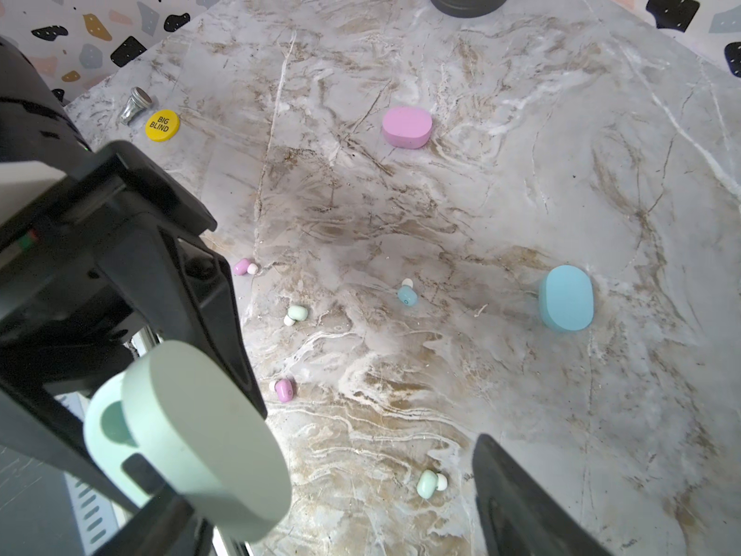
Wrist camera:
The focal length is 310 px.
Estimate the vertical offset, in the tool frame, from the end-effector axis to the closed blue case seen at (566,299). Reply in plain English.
Move the gripper 6.0 centimeters down.
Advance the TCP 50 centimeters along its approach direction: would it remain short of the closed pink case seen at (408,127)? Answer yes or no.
No
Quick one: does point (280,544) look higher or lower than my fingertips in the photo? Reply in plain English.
Point (280,544) is lower in the photo.
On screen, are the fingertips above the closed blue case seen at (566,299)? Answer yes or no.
No.
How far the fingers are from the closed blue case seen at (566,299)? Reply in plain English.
I'd put it at 28.3 centimeters.
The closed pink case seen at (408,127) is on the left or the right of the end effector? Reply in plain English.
Right, I think.
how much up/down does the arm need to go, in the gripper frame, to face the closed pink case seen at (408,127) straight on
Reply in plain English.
Shift 7.1 centimeters up to line up.
